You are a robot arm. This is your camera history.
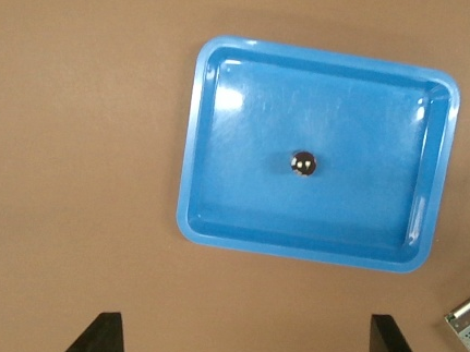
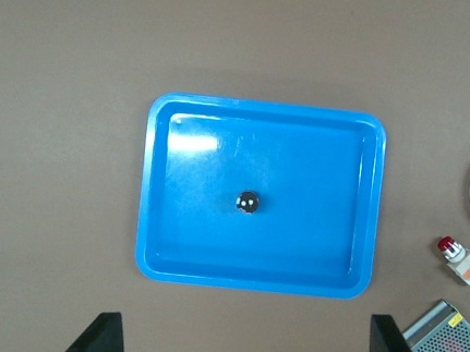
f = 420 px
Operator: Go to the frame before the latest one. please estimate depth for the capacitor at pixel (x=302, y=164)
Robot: The camera sees the capacitor at pixel (x=302, y=164) at a depth of 51.0 cm.
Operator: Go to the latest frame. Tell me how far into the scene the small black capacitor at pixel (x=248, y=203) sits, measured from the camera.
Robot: The estimated depth of the small black capacitor at pixel (x=248, y=203) from the camera is 57.0 cm.
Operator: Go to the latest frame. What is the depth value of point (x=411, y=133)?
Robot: The photo places point (x=411, y=133) at a depth of 60.7 cm.
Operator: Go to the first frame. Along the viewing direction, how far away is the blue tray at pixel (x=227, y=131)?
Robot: The blue tray at pixel (x=227, y=131) is at a depth of 56.0 cm.
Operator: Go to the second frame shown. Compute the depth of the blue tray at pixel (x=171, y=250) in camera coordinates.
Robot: From the lens, the blue tray at pixel (x=171, y=250) is about 62.9 cm away.
